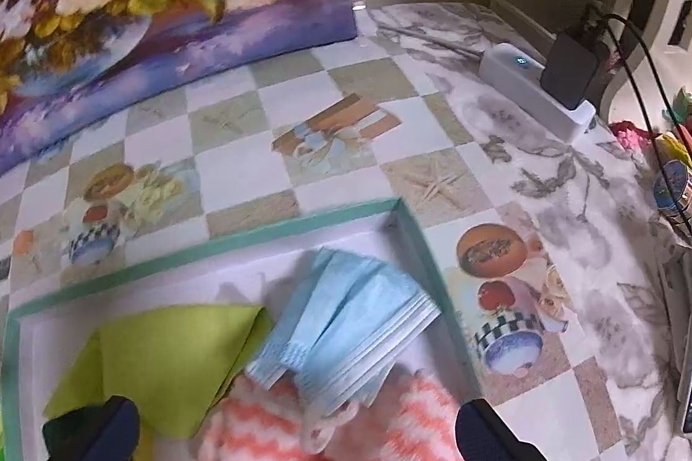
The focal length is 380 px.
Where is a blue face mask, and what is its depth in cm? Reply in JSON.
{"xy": [354, 314], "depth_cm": 19.3}
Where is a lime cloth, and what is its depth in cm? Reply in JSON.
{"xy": [172, 361], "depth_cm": 21.0}
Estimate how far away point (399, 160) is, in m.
0.264
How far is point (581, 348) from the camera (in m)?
0.192
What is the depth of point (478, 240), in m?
0.231
